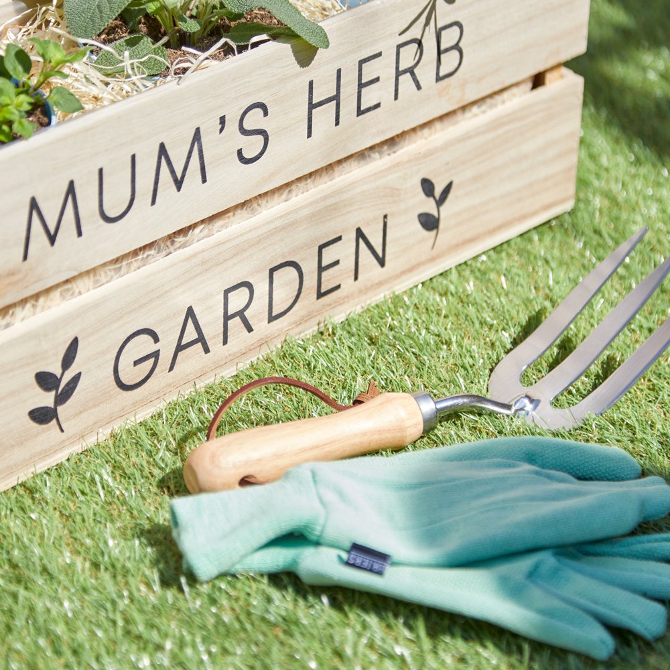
How long is the fabric label tag from one end to the other? Roughly is fine.
2 centimetres
Give me a length estimate for the wooden trowel handle. Roughly is fine.
13 centimetres
